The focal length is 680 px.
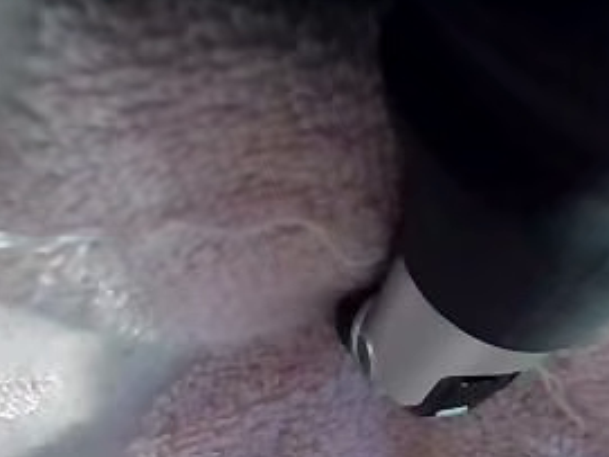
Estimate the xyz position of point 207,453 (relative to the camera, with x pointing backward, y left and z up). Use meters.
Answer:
(-0.115, 0.016, -0.037)

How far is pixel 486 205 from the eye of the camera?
72 mm

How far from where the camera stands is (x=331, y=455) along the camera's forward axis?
10.7cm

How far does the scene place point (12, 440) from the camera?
0.408 feet

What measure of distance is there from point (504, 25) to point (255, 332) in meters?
0.068

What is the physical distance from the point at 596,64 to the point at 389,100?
28 mm

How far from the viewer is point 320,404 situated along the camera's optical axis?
0.110m

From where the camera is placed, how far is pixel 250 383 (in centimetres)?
11.4

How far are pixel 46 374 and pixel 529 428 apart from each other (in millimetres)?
80

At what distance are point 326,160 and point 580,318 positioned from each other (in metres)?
0.042

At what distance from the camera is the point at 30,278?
0.376 ft

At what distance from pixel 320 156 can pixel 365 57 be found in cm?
1.6

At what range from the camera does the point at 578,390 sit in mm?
93

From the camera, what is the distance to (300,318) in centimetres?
11.0

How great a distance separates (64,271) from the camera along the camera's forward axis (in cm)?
11.3

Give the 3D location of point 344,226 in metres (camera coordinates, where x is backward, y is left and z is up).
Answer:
(-0.098, -0.006, 0.000)

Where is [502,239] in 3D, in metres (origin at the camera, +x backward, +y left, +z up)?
(-0.073, -0.022, -0.001)
